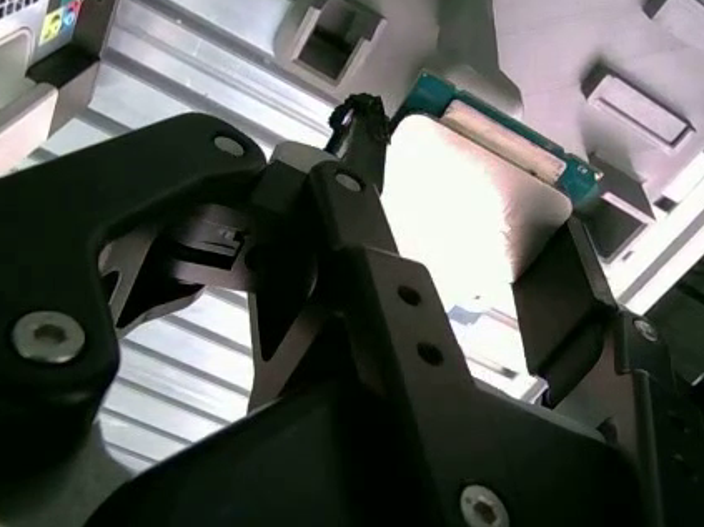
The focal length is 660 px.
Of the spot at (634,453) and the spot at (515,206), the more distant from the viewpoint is the spot at (515,206).
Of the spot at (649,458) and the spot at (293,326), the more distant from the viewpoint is the spot at (293,326).
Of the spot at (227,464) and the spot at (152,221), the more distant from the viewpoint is the spot at (152,221).
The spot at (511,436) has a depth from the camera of 3.2 inches.
